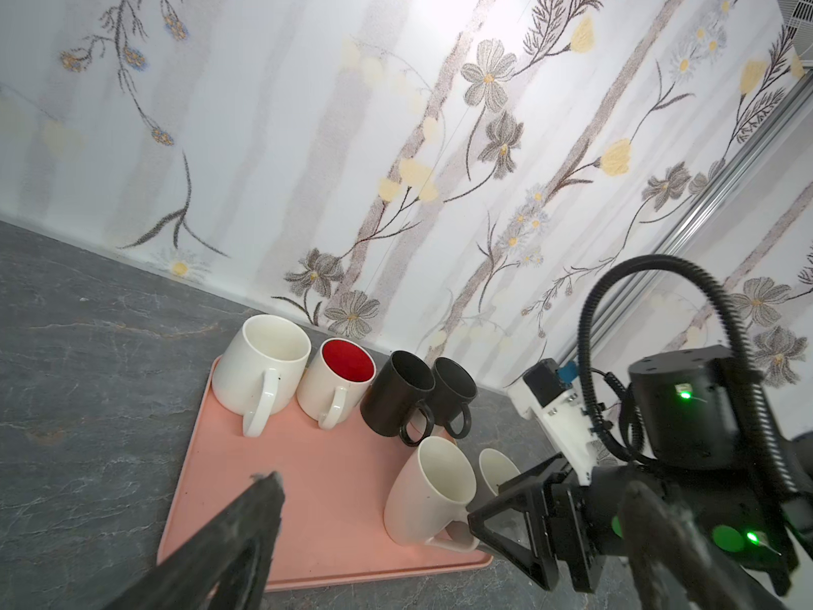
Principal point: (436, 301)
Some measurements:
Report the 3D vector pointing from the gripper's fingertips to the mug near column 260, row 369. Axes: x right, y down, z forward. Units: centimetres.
(-21.0, 2.0, 28.4)
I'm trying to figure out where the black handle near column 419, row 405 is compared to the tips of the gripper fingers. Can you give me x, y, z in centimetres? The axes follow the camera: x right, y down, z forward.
(-4.3, 9.2, 40.5)
